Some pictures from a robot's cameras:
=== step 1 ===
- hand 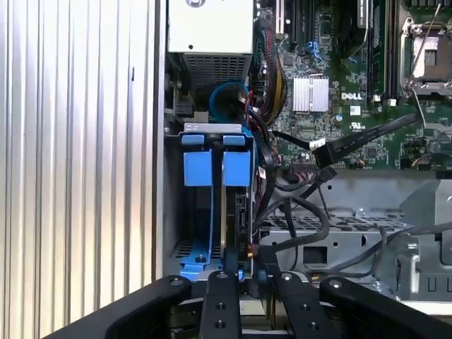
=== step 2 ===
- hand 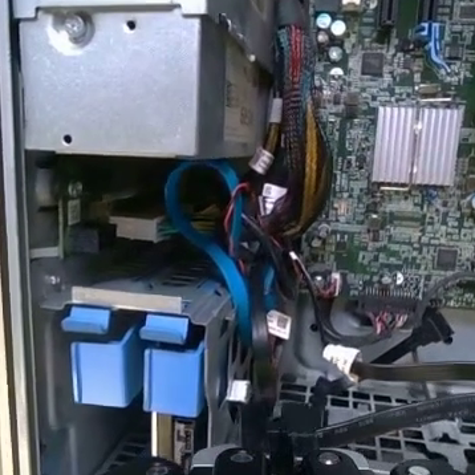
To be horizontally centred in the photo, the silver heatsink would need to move left.
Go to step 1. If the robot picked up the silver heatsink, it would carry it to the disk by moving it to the left in the frame.
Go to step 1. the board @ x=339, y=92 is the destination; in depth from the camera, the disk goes farther
